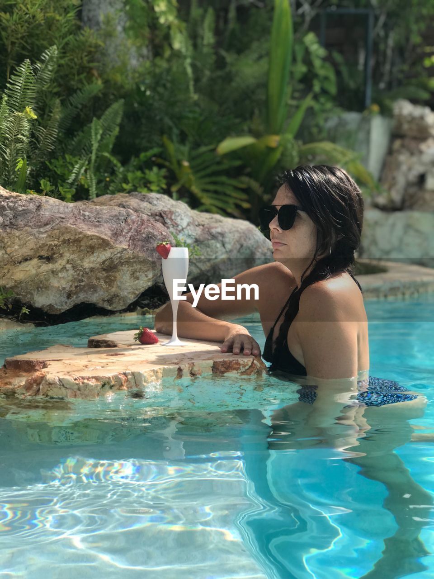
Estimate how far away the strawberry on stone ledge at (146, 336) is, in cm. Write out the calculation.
Edges: (133, 338), (158, 338)
Real size ~ 12.8 cm
Apparent size = 158 - 133 = 25 px
Focal length ~ 680 px
Depth = focal length * real size / apparent size = 680 * 12.8 / 25 = 348.2 cm
